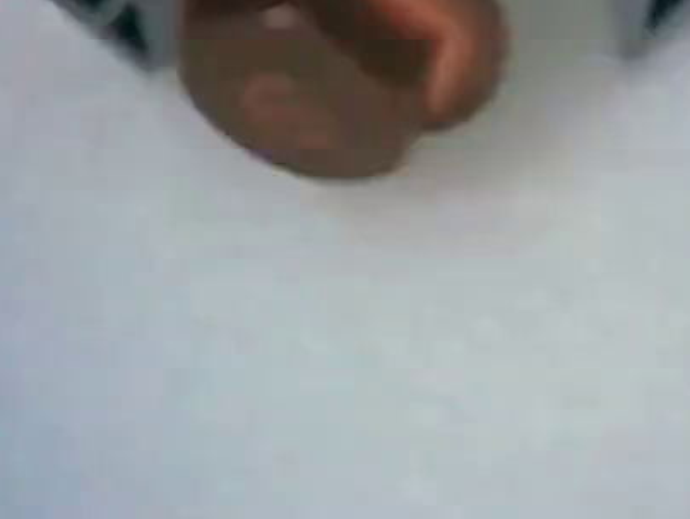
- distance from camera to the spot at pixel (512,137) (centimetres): 12
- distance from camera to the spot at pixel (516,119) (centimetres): 12
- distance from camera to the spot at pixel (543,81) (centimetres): 12
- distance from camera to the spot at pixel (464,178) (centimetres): 12
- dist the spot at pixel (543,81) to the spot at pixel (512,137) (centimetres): 1
